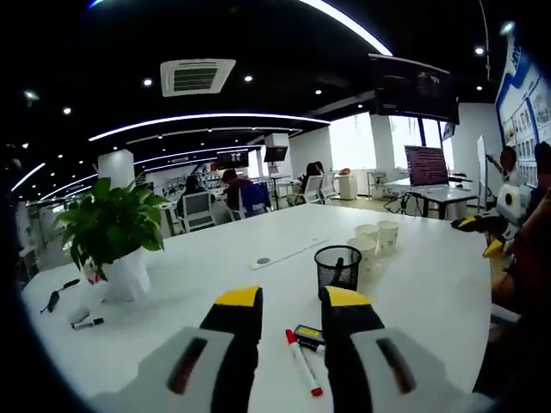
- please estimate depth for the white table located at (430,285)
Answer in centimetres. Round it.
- approx. 28 centimetres
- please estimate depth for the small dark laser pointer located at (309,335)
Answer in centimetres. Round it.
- approx. 23 centimetres
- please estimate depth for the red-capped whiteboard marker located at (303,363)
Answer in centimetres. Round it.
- approx. 18 centimetres
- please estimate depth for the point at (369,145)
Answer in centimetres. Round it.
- approx. 454 centimetres
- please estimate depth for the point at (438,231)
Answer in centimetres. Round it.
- approx. 52 centimetres
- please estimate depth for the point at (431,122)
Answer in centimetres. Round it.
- approx. 280 centimetres
